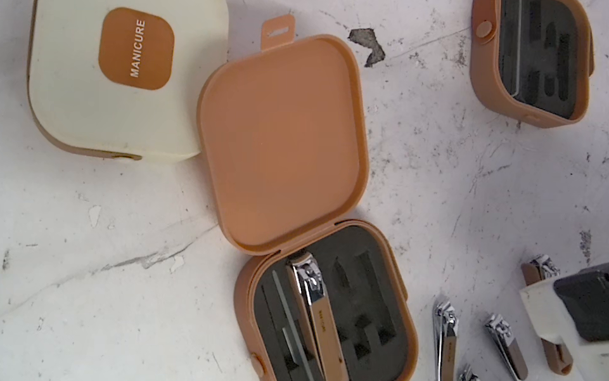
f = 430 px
Give me the direct distance from the black liner near [370, 328] to the point at [412, 312]. (in mm) Roughly is fine. Format: JSON
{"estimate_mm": 50}

Work out which of the black liner near [370, 328] and the point at [52, 24] is closer to the camera. Format: JSON
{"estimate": "point at [52, 24]"}

Work out whether the point at [563, 164] or the point at [412, 312] is the more distant one. Format: JSON
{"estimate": "point at [563, 164]"}

checking depth order, the point at [63, 292] or the point at [289, 160] nearer the camera? Format: JSON
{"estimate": "point at [63, 292]"}

Looking at this photo, is the point at [599, 365] or the point at [497, 274] farther from where the picture was taken? Format: JSON
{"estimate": "point at [497, 274]"}

how far is the point at [599, 365] from the point at [63, 292] in real life
(in mm) Roughly is fine. Format: JSON
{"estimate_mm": 279}

need distance the point at [563, 164] to the point at [289, 160]
(in mm) Roughly is fine. Format: JSON
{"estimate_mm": 283}

